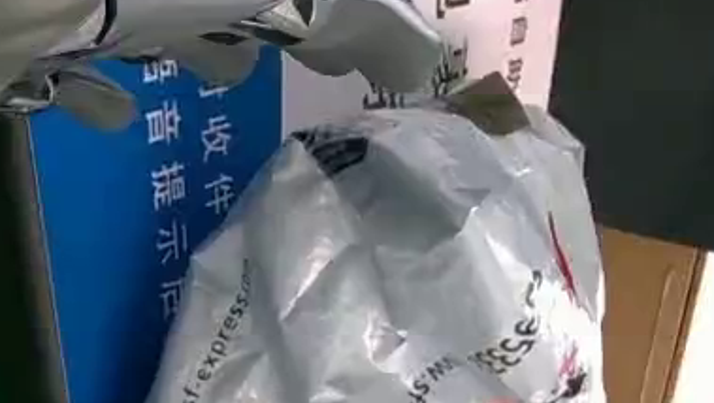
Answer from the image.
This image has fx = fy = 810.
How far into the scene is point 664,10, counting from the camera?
Estimated at 34.9 cm.
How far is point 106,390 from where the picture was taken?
19.2 cm.
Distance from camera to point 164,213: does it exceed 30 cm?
No.
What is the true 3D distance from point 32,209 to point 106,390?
Just about 5.3 cm.
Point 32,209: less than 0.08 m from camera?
No.
